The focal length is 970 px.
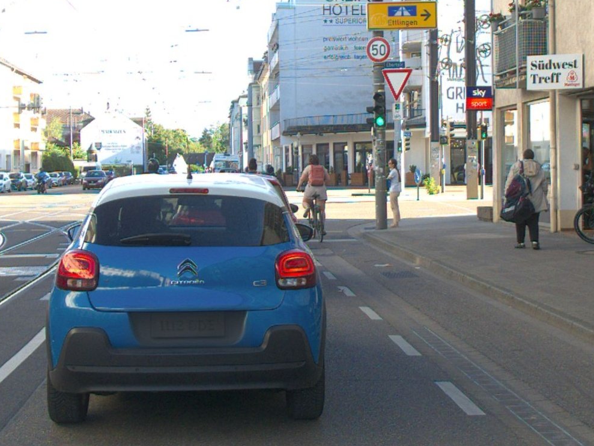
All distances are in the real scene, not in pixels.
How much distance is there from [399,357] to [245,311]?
2.95 m

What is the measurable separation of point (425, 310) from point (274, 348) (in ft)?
18.2

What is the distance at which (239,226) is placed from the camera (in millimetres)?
5669

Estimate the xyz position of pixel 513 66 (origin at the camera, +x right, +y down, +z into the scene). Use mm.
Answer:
(4495, -3093, 20034)

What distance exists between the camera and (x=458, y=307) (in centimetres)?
1085

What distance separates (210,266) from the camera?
560 cm

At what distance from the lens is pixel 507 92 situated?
22227mm

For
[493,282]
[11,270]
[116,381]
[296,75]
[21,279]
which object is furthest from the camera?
[296,75]

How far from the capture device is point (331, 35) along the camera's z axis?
7362 centimetres

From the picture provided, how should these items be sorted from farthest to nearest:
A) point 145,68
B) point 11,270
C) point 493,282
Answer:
point 145,68 → point 11,270 → point 493,282

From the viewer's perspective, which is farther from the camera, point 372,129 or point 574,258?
point 372,129

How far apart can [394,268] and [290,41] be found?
6000 centimetres

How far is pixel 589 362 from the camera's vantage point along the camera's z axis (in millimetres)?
7861

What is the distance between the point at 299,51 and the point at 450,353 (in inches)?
2613

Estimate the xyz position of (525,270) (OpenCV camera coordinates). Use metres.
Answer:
(3.08, 0.60, 13.11)

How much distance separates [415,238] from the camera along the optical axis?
19.4 m

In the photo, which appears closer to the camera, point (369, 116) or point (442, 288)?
point (442, 288)

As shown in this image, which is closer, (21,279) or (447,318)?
(447,318)

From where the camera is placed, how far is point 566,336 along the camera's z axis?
8919 mm

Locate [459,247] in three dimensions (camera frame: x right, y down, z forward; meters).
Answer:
(2.80, 0.41, 16.72)

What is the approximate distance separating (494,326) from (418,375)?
2318mm

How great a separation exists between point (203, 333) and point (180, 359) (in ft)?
0.61

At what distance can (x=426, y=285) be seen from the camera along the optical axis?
509 inches
